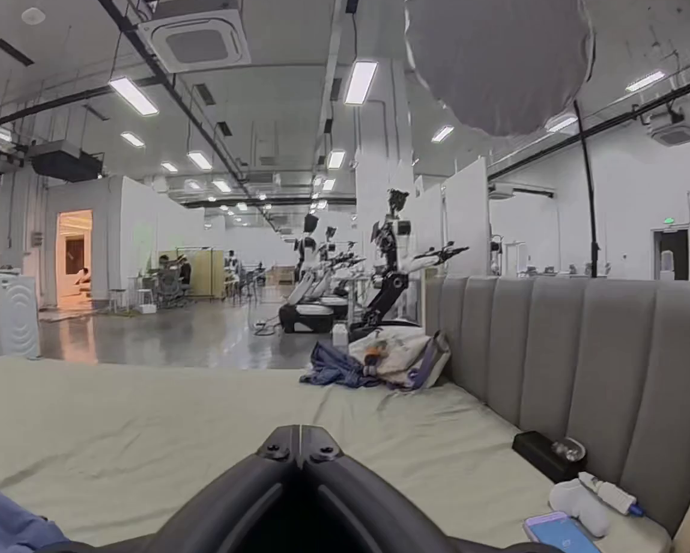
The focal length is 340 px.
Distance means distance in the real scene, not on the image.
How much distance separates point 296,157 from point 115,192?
14.655 ft

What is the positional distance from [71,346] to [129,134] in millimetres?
5669

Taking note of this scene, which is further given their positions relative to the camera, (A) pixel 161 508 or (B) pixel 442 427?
(B) pixel 442 427

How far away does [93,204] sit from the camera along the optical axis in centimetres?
609.7

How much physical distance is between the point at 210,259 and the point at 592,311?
24.910 feet

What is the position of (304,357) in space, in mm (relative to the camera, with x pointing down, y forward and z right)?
(810, 3343, -395)

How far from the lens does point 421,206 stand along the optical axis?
14.192 feet

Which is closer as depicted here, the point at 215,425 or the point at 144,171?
the point at 215,425

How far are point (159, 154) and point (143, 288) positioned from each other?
355.7cm

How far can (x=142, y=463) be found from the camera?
0.511 meters

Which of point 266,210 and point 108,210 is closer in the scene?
point 108,210

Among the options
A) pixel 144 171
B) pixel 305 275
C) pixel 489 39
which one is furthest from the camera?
pixel 144 171

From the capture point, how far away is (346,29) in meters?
5.097

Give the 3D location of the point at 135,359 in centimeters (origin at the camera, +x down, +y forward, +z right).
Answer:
(85.2, 298.1, -213.0)

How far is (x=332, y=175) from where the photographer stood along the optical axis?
7967 millimetres

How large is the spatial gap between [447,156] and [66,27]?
8899 millimetres

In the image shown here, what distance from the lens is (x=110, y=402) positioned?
77.3 cm

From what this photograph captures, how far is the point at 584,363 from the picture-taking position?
1.768 feet

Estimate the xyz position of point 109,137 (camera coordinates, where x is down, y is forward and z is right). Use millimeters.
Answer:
(-3397, 6375, -5457)

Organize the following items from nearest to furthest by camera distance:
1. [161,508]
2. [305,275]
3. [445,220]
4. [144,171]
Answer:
1. [161,508]
2. [445,220]
3. [305,275]
4. [144,171]

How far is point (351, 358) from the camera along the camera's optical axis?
120.0 centimetres

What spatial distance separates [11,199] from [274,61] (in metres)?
6.772

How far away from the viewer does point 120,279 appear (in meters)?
6.086
